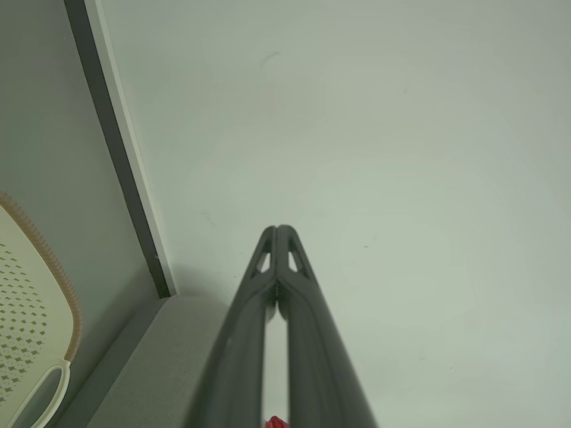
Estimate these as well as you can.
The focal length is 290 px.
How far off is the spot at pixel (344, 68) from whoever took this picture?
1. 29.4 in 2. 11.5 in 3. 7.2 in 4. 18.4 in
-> 2
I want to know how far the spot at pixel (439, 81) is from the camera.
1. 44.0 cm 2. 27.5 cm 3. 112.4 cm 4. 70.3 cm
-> 2
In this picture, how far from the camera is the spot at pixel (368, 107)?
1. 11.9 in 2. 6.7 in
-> 1
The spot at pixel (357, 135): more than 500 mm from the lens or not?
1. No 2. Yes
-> 1
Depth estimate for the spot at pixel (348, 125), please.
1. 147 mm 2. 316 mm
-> 2
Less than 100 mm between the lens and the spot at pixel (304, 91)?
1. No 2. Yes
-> 1
